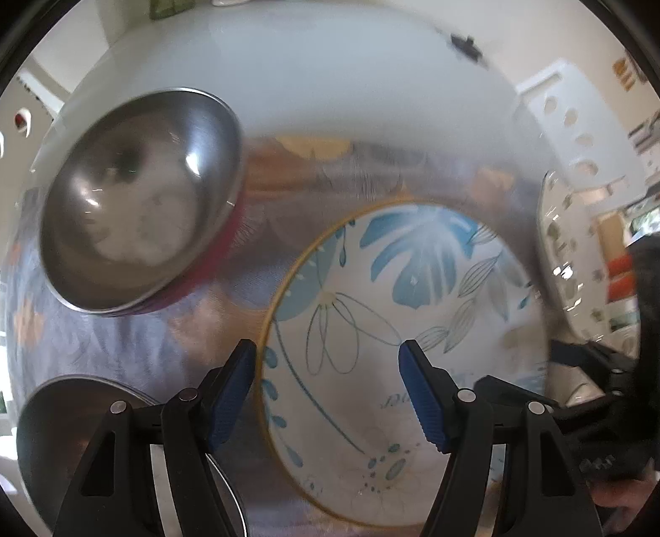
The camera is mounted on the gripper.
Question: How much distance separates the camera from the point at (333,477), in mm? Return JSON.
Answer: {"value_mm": 94}

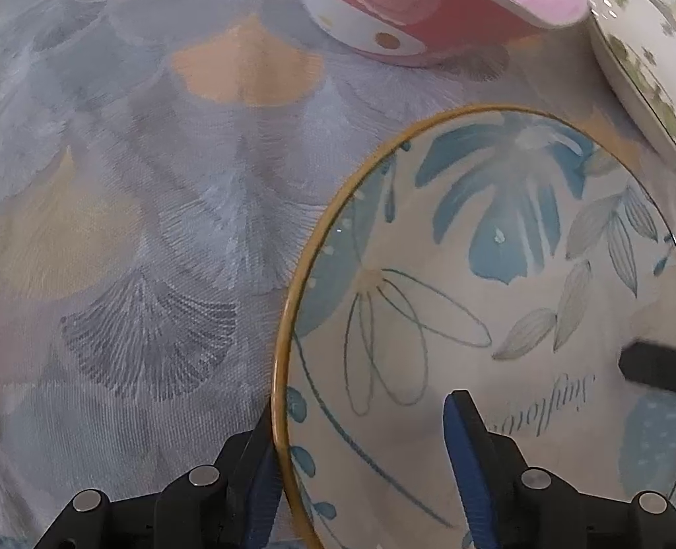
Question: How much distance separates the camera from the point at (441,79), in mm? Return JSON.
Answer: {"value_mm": 153}

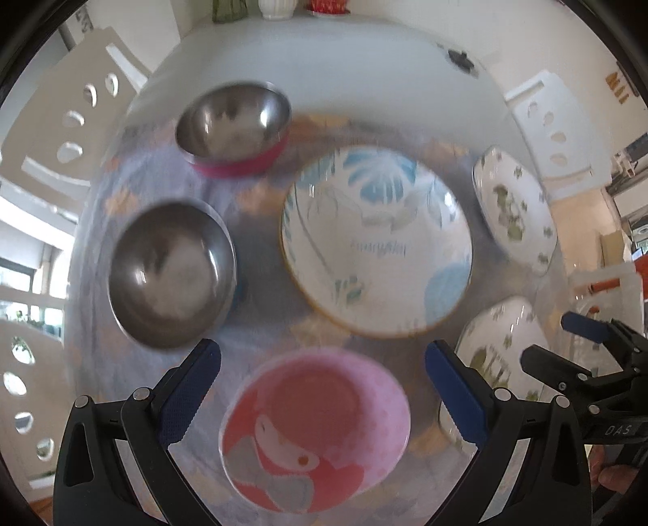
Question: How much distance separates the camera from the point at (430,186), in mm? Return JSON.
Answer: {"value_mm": 253}

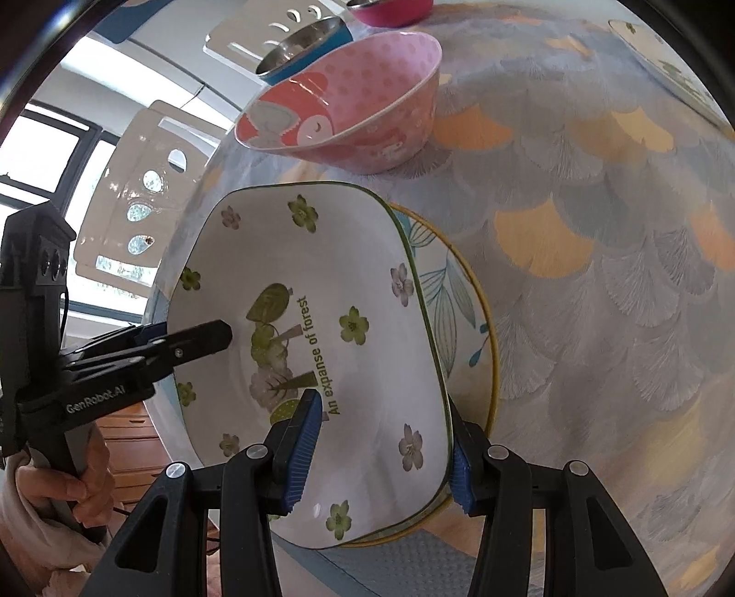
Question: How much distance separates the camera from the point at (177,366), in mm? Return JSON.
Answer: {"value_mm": 136}

